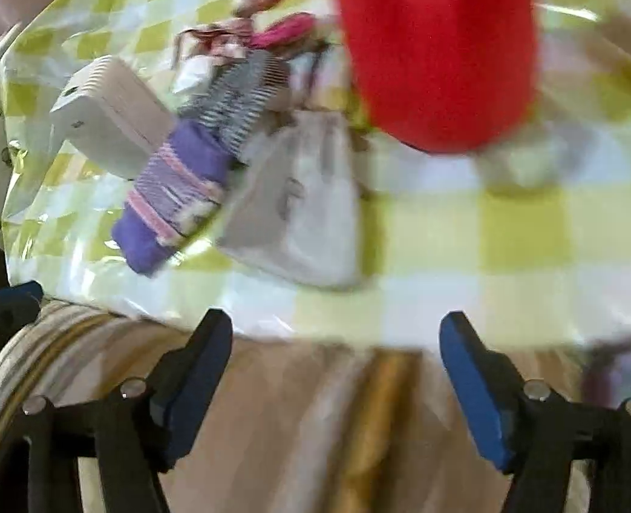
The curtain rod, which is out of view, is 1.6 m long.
### Please compute the straight-line distance between pixel column 122, row 266 and pixel column 460, row 282.
~278 mm

### depth of the spot at column 301, row 215
~234 mm

### I need the actual distance from pixel column 334, row 217 to the spot at column 301, row 215, not the on-screen one.
~21 mm

### Give me the depth of pixel column 490, row 220.
~208 mm

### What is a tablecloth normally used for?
Covering and protecting a table

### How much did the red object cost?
I can't tell the price of the red object from the photo.

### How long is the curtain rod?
The curtain rod is 1.6 m long.

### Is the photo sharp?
No, the photo looks soft and somewhat blurry.

